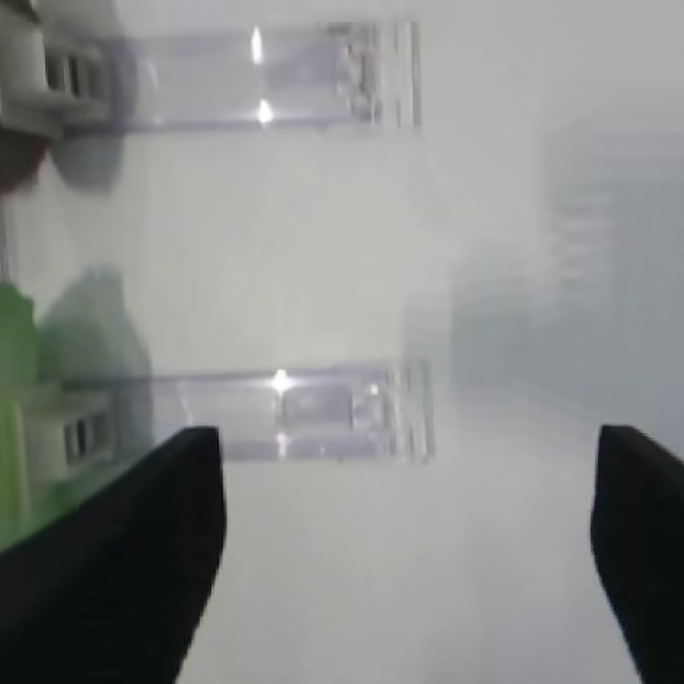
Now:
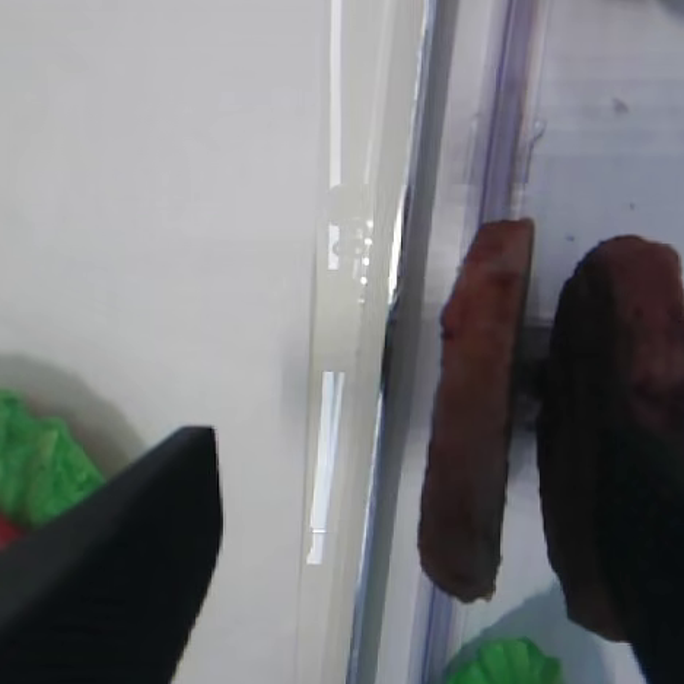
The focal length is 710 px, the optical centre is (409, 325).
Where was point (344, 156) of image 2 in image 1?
out of view
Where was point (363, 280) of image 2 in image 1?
out of view
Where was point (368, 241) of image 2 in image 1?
out of view
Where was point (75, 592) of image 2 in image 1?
on the gripper
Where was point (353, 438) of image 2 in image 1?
out of view
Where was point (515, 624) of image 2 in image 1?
[59, 313]
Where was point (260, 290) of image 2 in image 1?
out of view
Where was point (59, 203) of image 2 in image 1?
out of view
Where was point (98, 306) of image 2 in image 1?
out of view
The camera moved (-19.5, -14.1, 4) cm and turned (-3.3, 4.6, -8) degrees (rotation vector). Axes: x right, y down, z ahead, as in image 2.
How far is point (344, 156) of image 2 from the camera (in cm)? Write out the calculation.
Same point in image 1: out of view, so can't triangulate
Depth ~ 20.9 cm
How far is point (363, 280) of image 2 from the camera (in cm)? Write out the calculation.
Same point in image 1: out of view, so can't triangulate
Depth ~ 21.4 cm
